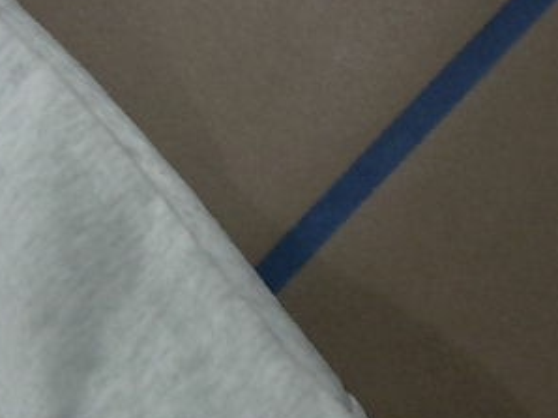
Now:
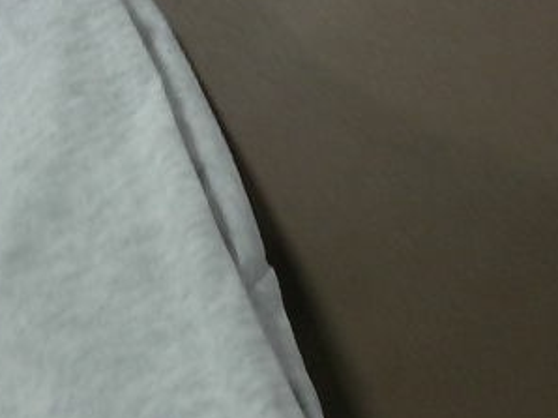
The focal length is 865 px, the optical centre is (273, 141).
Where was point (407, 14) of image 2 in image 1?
out of view
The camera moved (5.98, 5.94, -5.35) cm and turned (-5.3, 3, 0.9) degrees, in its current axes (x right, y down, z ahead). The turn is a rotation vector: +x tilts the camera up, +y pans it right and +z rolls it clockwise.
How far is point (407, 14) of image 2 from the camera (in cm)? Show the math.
Match in image 1: out of view, so can't triangulate
Estimated depth ≈ 26.3 cm
